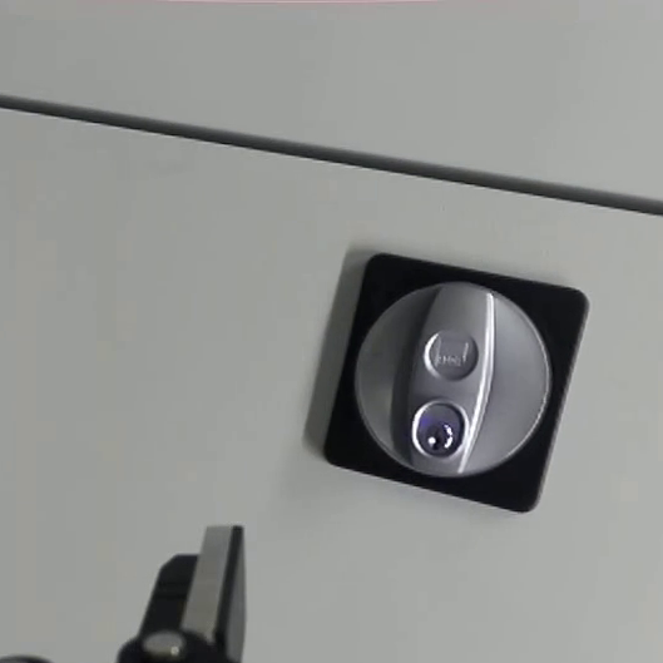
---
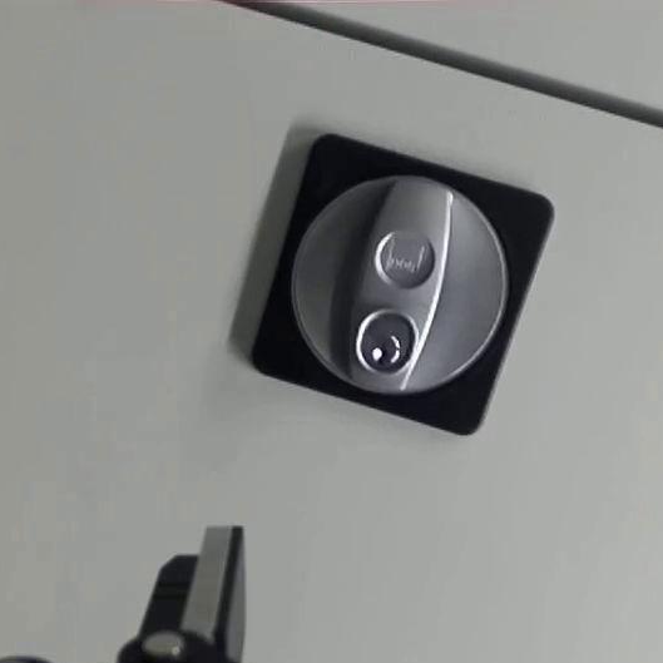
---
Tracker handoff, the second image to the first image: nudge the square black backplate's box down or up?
down
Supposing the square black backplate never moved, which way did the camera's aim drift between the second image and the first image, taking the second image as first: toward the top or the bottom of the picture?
the top
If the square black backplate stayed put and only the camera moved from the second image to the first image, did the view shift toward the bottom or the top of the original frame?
the top
